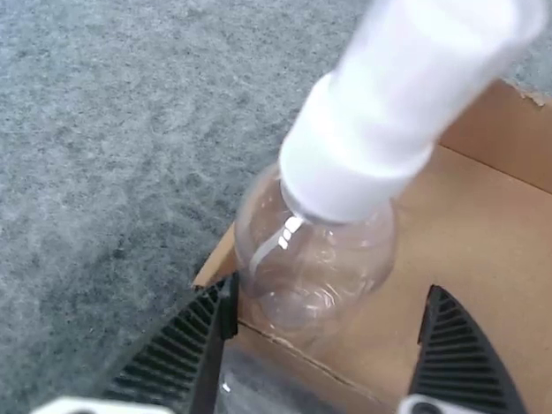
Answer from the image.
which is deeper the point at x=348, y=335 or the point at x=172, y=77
point at x=172, y=77
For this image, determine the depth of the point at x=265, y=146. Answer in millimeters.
228
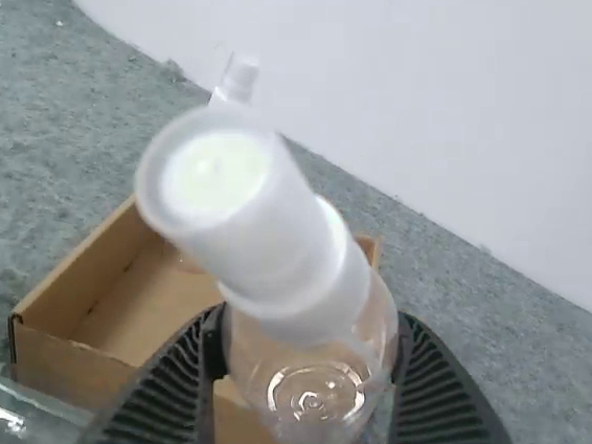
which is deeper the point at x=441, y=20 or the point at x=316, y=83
point at x=316, y=83
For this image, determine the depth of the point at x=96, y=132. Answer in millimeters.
426
